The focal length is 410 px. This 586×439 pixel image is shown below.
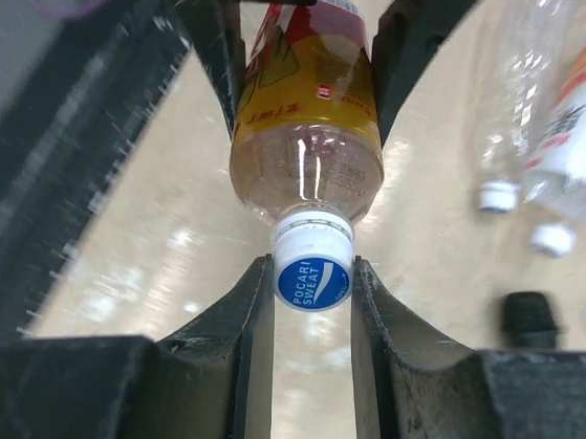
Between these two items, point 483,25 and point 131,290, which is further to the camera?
point 483,25

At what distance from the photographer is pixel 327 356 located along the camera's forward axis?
13.71 inches

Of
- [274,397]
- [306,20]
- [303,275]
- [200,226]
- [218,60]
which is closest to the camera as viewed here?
[303,275]

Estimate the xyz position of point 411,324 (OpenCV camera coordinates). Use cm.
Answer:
(2.5, 2.2, 8.5)

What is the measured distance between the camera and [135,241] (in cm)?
35.8

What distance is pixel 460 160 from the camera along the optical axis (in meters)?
0.385

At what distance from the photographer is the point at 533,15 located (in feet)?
1.164

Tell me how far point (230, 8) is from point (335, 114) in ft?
0.218

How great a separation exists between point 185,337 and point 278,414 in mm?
292

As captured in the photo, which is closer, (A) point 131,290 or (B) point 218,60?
(B) point 218,60

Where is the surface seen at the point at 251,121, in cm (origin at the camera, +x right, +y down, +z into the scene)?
(-1.7, -3.9, 16.6)

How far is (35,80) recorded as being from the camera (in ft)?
1.221

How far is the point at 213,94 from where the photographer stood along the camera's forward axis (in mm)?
385

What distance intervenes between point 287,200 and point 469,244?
271 mm

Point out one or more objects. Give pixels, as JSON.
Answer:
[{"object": "clear bottle", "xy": [518, 87]}]

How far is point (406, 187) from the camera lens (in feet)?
1.240

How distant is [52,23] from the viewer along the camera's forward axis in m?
0.382

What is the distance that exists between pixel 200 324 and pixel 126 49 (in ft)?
1.207
